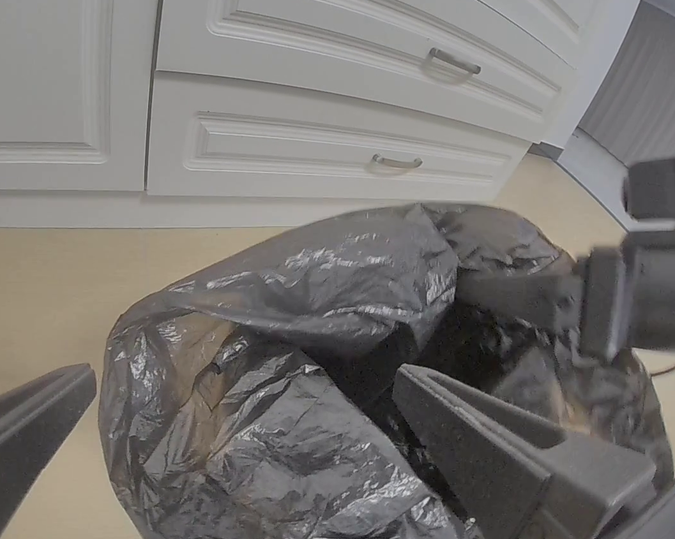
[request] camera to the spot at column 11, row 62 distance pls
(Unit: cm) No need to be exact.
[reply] 18
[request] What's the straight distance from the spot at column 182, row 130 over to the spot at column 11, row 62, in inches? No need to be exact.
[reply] 8
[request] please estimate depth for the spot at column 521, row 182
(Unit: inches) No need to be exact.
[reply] 55
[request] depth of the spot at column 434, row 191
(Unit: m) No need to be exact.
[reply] 0.68
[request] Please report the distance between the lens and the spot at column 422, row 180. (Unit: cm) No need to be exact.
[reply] 64
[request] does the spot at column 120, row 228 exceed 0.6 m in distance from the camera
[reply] no
